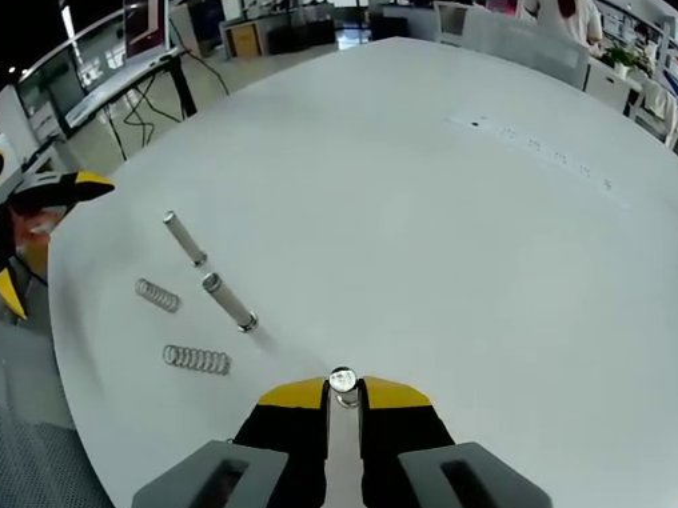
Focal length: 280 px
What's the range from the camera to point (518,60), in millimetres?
About 663 millimetres.
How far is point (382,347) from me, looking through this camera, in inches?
6.8 inches, roughly.
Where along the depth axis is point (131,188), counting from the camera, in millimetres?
Depth: 344 millimetres.
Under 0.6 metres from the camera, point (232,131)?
yes
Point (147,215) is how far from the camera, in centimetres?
Roughly 29.1 centimetres from the viewpoint.
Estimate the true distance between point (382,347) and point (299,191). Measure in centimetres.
Around 17.4 centimetres.
